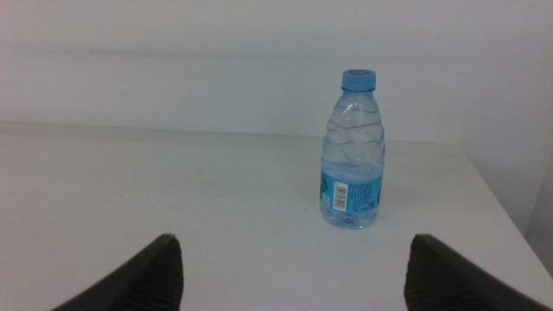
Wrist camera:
Right now, the bottle is 27.5 centimeters from the gripper tips.
